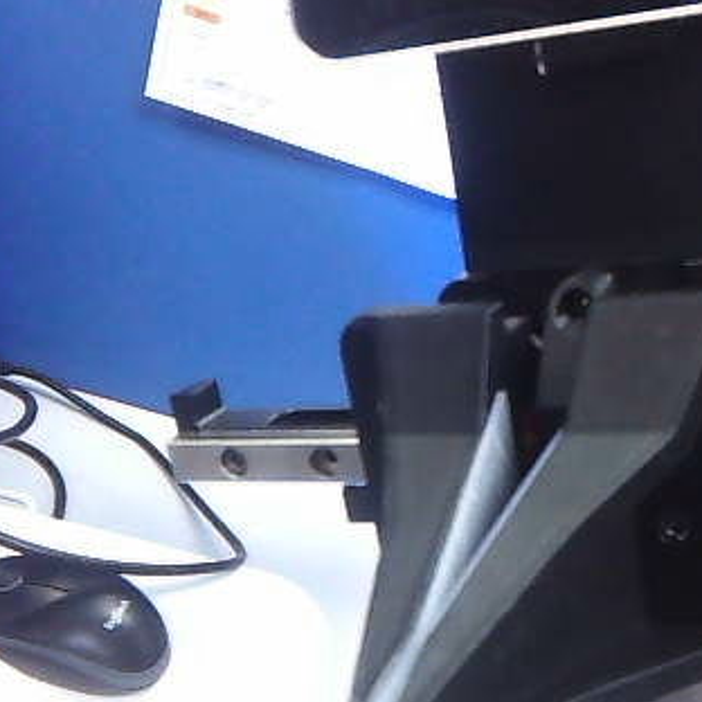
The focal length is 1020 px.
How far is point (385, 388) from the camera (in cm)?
16.2
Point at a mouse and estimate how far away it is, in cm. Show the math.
Pixel: (68, 624)
Edge pixels: (39, 679), (78, 564)
Apparent size = √((78 − 39)² + (679 − 564)²) = 121 px
True size ≈ 5.9 cm
Distance = focal length × true size / apparent size = 1020 × 5.9 / 121 = 49.7 cm
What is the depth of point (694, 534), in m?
0.161
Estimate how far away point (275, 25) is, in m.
0.616
